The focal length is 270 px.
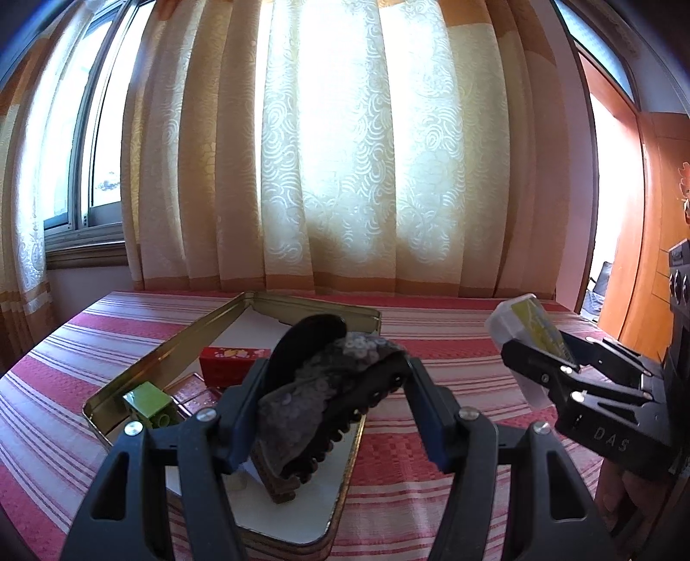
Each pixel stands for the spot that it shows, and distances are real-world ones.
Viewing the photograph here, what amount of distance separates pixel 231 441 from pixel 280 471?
2.8cm

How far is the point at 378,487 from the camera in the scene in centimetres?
15.2

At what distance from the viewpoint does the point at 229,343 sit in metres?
0.302

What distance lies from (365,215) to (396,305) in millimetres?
177

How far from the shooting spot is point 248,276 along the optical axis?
487 mm

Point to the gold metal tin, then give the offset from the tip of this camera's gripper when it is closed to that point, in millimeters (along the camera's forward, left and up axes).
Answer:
(142, 367), offset (55, 177, -31)

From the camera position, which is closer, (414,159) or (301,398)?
(301,398)

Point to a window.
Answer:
[98,142]

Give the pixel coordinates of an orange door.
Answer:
(638, 225)

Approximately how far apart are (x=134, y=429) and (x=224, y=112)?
0.479 metres

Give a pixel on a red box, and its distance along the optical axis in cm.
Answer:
(230, 364), 20.2 cm

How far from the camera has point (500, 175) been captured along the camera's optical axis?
1.436 ft

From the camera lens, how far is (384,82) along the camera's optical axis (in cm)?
35.1

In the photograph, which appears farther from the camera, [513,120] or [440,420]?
[513,120]

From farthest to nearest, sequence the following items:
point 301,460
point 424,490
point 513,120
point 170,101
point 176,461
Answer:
point 513,120, point 170,101, point 424,490, point 301,460, point 176,461

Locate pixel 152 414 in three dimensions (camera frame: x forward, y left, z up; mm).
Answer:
(145, 136, -88)

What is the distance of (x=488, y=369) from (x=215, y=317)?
0.354m

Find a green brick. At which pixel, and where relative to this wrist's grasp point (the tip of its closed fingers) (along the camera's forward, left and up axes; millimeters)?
(149,403), offset (23, 145, -49)

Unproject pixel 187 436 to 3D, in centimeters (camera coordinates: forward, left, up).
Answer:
(6.2, 4.5, -4.3)

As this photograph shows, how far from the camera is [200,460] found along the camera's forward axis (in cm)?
5.4

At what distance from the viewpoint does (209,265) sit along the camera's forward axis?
0.470 m

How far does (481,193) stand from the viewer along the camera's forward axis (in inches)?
18.55
